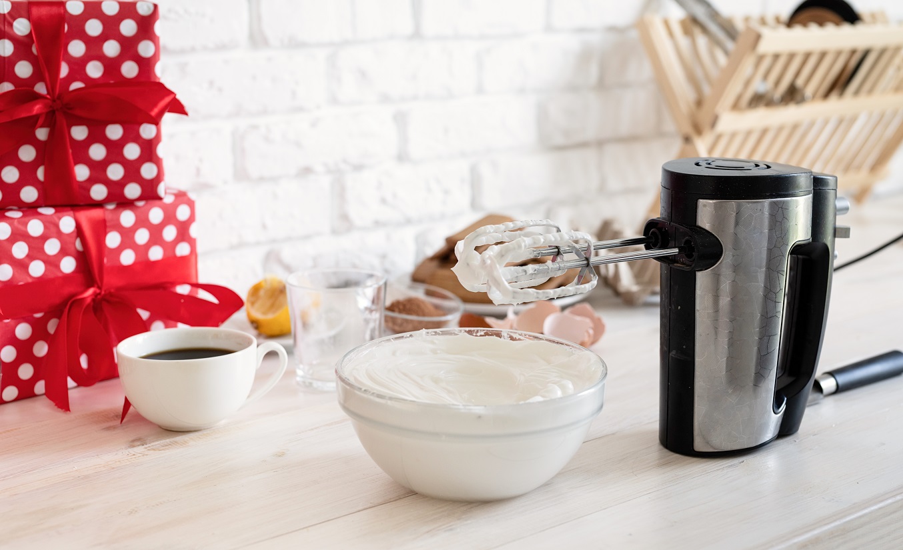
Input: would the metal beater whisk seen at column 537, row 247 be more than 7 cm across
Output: no
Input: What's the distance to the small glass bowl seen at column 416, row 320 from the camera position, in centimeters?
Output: Estimated at 122.2 cm.
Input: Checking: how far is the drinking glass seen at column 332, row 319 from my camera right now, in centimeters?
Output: 113.5 cm or so.
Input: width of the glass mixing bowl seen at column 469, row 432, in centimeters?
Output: I'd put it at 15.0 cm.
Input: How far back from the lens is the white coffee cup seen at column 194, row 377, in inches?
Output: That's 38.9 in.
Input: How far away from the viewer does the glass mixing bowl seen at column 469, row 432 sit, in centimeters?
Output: Roughly 85.8 cm from the viewpoint.
